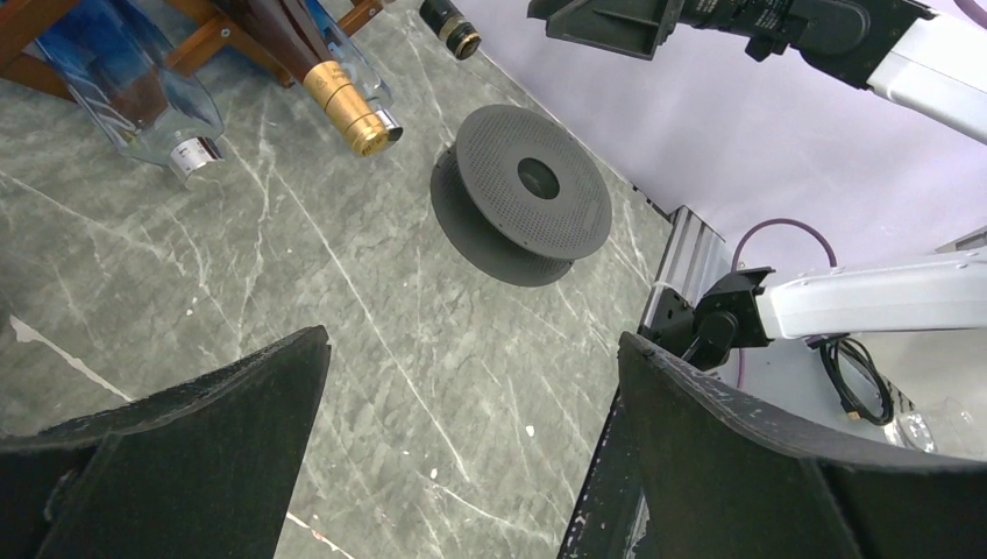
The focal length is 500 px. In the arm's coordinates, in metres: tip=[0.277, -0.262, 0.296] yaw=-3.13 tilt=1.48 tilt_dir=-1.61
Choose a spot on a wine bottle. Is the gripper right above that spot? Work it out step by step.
Wine bottle: pixel (357, 61)
Going straight down, the gripper lands at: (300, 495)
Offset right in the picture ≈ -0.041 m (measured in the arm's xy plane; from this camera angle, the point appears right of the landing spot)
Offset up in the picture ≈ 0.325 m
Picture right, in the arm's axes = (cos(yaw), sin(yaw)) = (cos(-3.13), sin(-3.13)) = (-1.000, -0.012)
Picture up, in the arm's axes = (-sin(yaw), cos(yaw)) = (0.012, -1.000)
Move = offset right × picture right + offset up × picture up = -0.041 × (-1.000, -0.012) + 0.325 × (0.012, -1.000) = (0.045, -0.325) m
Target = tip + move = (0.277, -0.262) + (0.045, -0.325) = (0.322, -0.587) m
Distance to move = √(0.045² + (-0.325)²) = 0.328 m
Lined up (within 0.02 m)? 0.328 ≥ 0.02, so no
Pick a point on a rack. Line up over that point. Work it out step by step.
Rack: pixel (207, 43)
Going straight down, the gripper lands at: (300, 495)
Offset right in the picture ≈ -0.152 m
Offset up in the picture ≈ 0.307 m
Picture right, in the arm's axes = (cos(yaw), sin(yaw)) = (cos(-3.13), sin(-3.13)) = (-1.000, -0.012)
Picture up, in the arm's axes = (-sin(yaw), cos(yaw)) = (0.012, -1.000)
Move = offset right × picture right + offset up × picture up = -0.152 × (-1.000, -0.012) + 0.307 × (0.012, -1.000) = (0.156, -0.305) m
Target = tip + move = (0.277, -0.262) + (0.156, -0.305) = (0.433, -0.567) m
Distance to move = √(0.156² + (-0.305)²) = 0.343 m
Lined up to begin with (within 0.02 m)? 0.343 ≥ 0.02, so no
